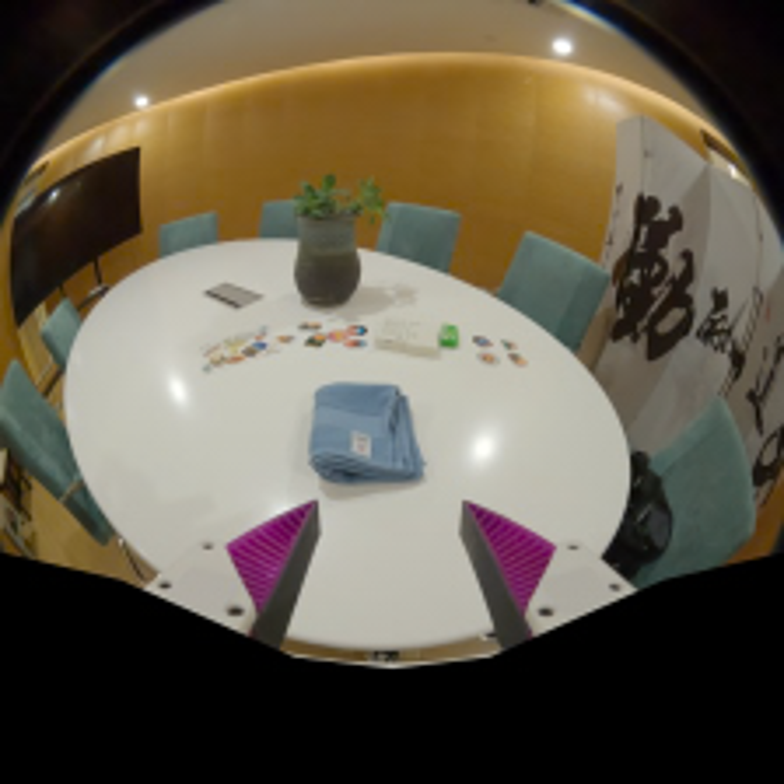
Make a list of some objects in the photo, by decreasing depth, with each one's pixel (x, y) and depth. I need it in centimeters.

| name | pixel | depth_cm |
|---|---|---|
| teal chair | [278, 218] | 176.1 |
| teal chair | [201, 229] | 165.8 |
| teal chair | [414, 232] | 160.7 |
| teal chair | [554, 285] | 113.8 |
| gray notebook | [232, 295] | 94.7 |
| dark vase | [327, 260] | 77.7 |
| green box | [449, 334] | 77.1 |
| green plant | [327, 201] | 70.8 |
| folded blue cloth | [362, 432] | 47.6 |

